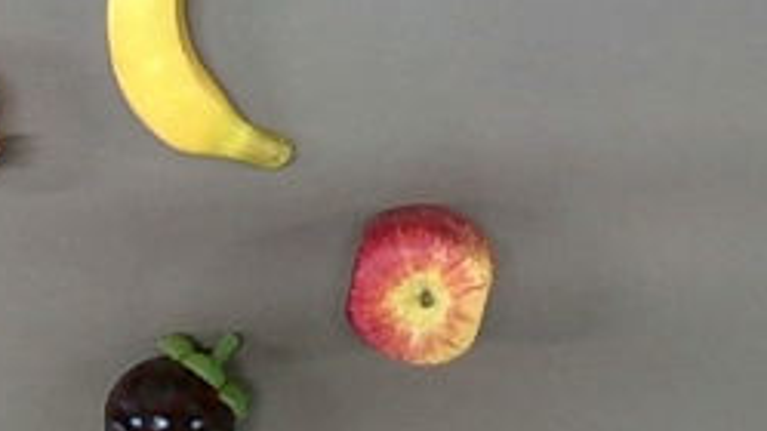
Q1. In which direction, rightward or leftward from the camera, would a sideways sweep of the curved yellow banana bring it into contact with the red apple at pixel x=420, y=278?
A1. rightward

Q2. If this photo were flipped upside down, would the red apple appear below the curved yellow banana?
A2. no

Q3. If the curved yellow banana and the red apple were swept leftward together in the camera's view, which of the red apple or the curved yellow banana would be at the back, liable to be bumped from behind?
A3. the red apple

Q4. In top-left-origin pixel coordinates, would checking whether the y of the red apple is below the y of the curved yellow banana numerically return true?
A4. no

